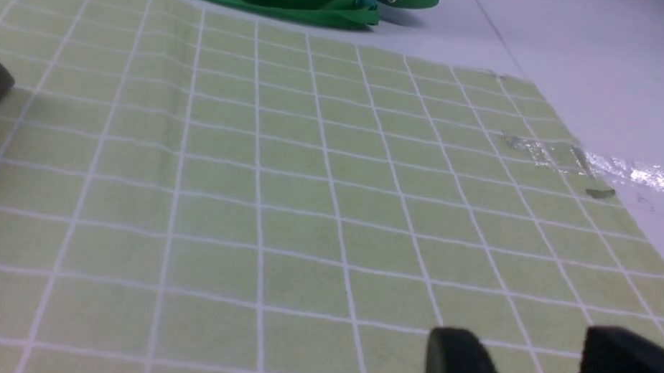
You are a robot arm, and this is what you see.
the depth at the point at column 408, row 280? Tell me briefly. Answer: Approximately 372 millimetres.
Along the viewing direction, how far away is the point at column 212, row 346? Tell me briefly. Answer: Approximately 292 millimetres.
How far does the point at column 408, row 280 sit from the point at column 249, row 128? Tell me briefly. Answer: Roughly 164 millimetres in a straight line.
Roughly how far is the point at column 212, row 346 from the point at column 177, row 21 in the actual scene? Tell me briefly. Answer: Looks like 366 millimetres.
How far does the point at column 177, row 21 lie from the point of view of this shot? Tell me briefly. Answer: Roughly 573 millimetres.
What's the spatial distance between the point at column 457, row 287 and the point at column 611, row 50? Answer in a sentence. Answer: That's roughly 601 millimetres.
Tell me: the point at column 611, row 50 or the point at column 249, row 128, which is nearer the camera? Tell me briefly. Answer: Looks like the point at column 249, row 128.
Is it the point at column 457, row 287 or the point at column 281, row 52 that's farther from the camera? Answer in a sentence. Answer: I'd go with the point at column 281, row 52.
